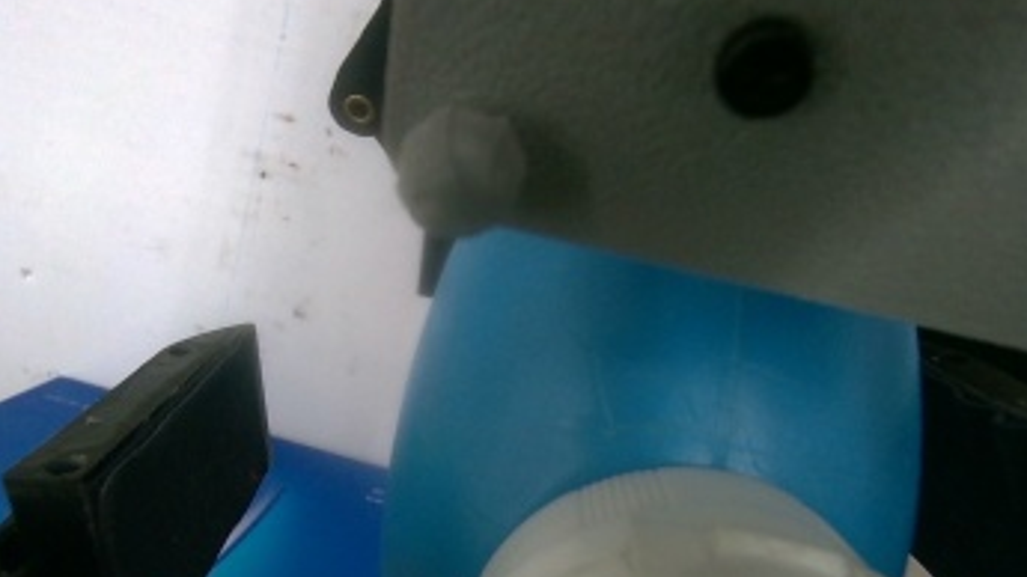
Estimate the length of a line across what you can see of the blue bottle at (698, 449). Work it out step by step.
True span: about 6.1 cm
Edge pixels: (397, 449), (918, 449)
Apparent span = 918 - 397 = 521 px
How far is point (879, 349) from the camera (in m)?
0.071
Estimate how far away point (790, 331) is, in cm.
6.8
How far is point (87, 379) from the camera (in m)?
0.372
